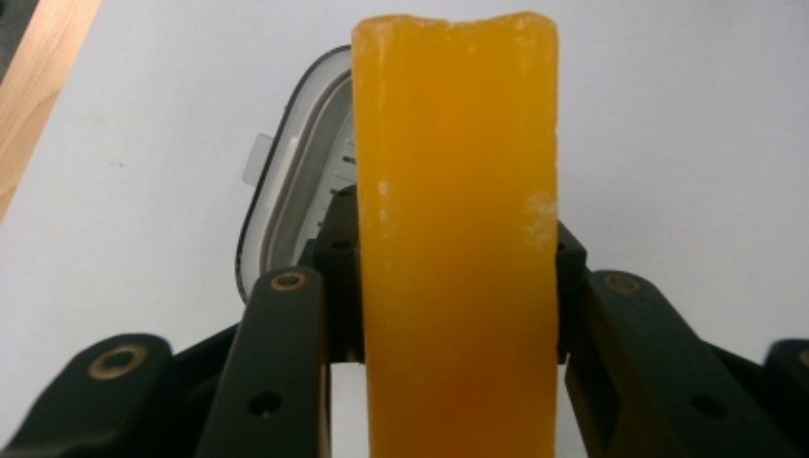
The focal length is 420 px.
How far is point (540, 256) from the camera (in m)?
0.074
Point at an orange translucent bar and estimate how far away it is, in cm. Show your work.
Position in the image: (456, 81)
Opposite edges: (361, 235), (556, 235)
Span in pixels = 556 − 361 = 195 px
Physical span ≈ 3.5 cm
Depth = focal length × physical span ÷ span in pixels = 420 × 3.5 ÷ 195 = 7.5 cm
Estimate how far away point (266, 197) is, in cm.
16.7
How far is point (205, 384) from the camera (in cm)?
6.8
